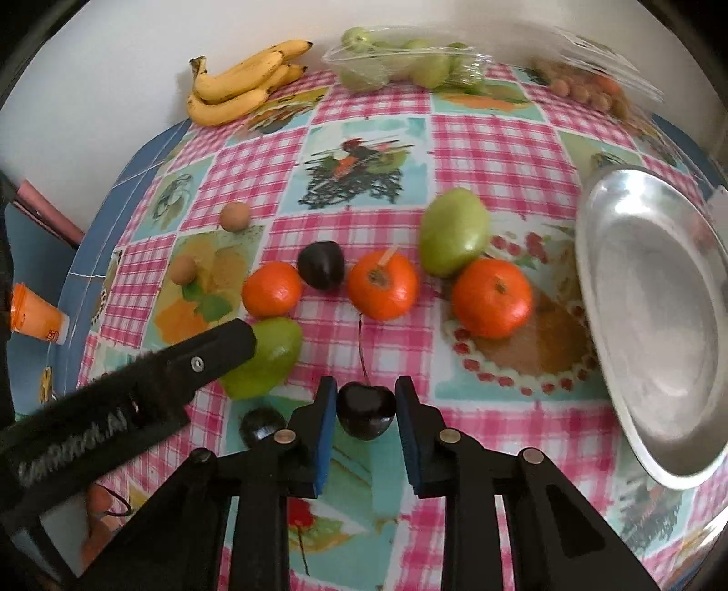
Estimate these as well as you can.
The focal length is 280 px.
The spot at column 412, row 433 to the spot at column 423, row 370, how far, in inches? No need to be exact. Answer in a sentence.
As the crow flies, the spot at column 412, row 433 to the spot at column 423, row 370 is 3 in.
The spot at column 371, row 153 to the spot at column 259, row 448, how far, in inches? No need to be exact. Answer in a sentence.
As the crow flies, the spot at column 371, row 153 to the spot at column 259, row 448 is 9 in.
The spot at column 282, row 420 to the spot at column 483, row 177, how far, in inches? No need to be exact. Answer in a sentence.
As the crow flies, the spot at column 282, row 420 to the spot at column 483, row 177 is 8 in.
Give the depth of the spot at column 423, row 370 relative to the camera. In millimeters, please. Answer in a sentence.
The range from the camera to the spot at column 423, row 370 is 143 mm.
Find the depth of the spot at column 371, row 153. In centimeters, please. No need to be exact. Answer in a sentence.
Looking through the camera, the spot at column 371, row 153 is about 21 cm away.
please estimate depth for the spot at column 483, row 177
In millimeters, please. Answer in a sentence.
The distance from the camera to the spot at column 483, row 177 is 176 mm.
